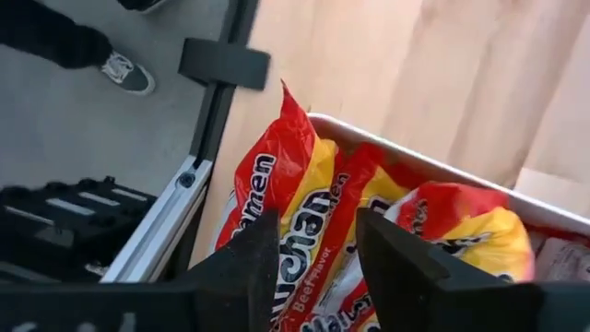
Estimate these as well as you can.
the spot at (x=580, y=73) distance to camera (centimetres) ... 17.7
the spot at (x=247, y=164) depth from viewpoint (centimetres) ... 11.0
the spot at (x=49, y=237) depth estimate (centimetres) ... 24.1
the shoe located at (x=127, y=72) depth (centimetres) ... 91.2
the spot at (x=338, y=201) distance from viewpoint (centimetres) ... 12.2
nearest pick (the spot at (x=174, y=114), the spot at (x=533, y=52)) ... spot at (x=533, y=52)
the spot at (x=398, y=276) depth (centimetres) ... 7.3
